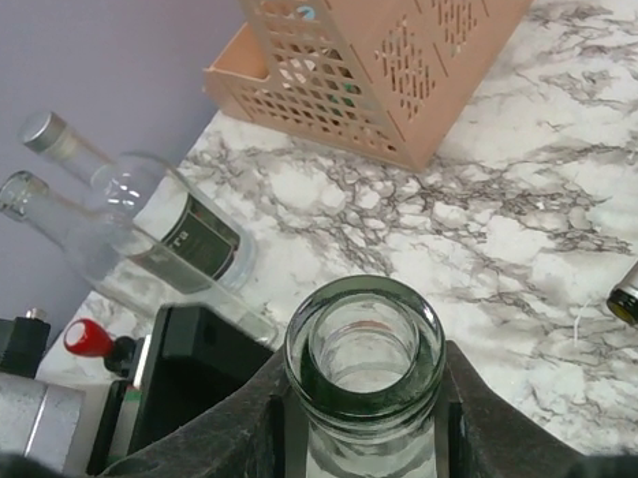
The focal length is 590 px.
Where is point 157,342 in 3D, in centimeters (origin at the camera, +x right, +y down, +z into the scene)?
(-5.4, 3.6, 21.0)

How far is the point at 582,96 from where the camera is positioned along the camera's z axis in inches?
21.14

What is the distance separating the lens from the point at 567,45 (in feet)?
1.894

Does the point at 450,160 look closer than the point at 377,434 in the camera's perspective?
No

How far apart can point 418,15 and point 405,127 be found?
95 millimetres

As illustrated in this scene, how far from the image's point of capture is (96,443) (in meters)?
0.192

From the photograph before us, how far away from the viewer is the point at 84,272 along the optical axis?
0.446 meters

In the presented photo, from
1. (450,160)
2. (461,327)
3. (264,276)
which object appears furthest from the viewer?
(264,276)

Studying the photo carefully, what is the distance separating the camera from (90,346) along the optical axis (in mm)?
581

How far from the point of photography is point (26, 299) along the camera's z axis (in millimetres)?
728

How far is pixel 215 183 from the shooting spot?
724 mm

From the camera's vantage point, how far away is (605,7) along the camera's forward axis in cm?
57.9

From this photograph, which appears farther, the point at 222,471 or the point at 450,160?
the point at 450,160

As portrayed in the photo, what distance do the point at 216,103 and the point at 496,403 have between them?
2.356 feet

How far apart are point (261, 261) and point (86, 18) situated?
33.7cm

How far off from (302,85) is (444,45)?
13.8 centimetres

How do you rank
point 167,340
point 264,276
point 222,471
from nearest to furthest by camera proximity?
point 222,471, point 167,340, point 264,276

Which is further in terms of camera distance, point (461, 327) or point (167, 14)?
point (167, 14)

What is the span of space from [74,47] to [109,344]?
0.333 m

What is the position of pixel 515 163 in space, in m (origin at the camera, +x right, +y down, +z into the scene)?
(0.182, -0.070, 0.535)

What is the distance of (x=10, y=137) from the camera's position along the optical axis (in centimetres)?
67.7

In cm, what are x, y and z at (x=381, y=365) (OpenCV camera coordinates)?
(1.4, 2.8, 12.7)

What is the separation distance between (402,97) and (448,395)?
17.83 inches
